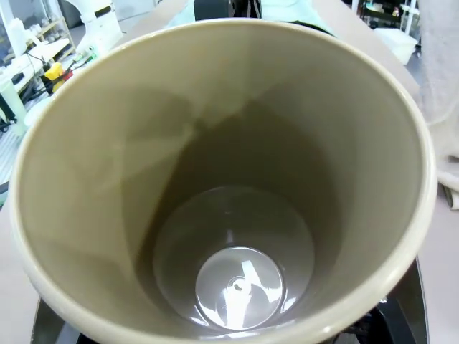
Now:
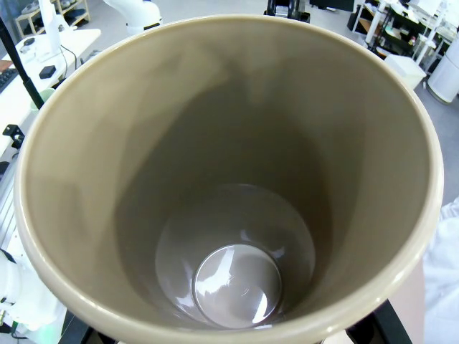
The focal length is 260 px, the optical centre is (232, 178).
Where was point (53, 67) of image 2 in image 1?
[21, 74]
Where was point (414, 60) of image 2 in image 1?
[403, 30]
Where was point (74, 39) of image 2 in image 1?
[44, 50]
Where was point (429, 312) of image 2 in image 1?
out of view
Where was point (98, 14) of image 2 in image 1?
hidden
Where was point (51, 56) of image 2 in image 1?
[22, 68]
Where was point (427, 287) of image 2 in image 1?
out of view
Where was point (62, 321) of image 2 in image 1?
out of view
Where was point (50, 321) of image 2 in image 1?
out of view
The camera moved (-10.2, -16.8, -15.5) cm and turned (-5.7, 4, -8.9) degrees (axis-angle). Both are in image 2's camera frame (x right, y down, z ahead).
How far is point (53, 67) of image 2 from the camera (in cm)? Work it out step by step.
In image 1: (21, 74)
Lens distortion: too large to triangulate
Depth: about 74.5 cm
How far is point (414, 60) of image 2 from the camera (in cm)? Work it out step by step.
In image 1: (403, 30)
Lens distortion: too large to triangulate
Depth: about 222.3 cm
